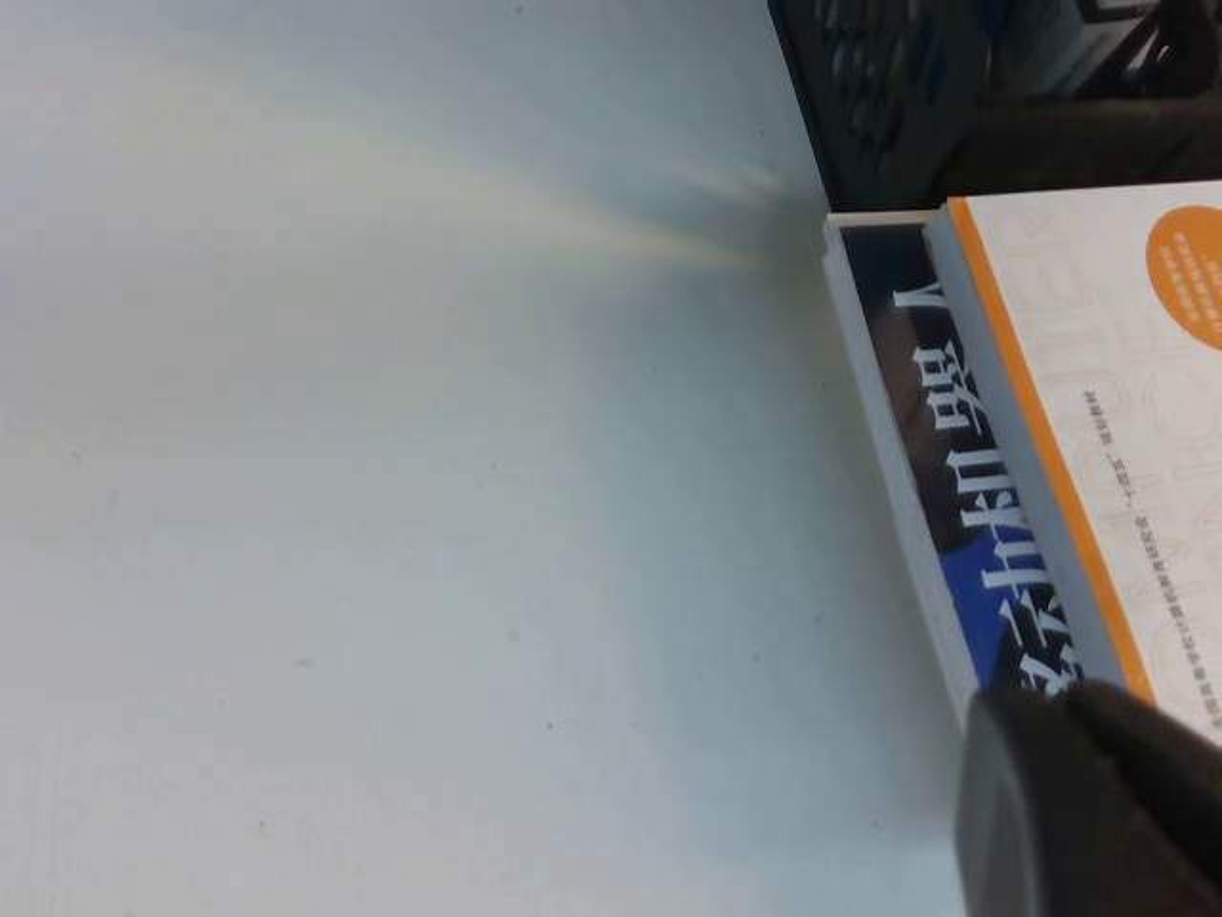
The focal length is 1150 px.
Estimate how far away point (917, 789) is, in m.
0.36
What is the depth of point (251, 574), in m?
0.34
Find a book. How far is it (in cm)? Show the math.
Pixel: (990, 606)
Edges: (884, 475), (993, 439)
Size in pixels = sqrt((993 - 884)**2 + (475 - 439)**2) = 115 px
Actual size ~ 3.2 cm
Depth = focal length * actual size / size in pixels = 1150 * 3.2 / 115 = 32.0 cm
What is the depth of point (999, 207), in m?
0.35
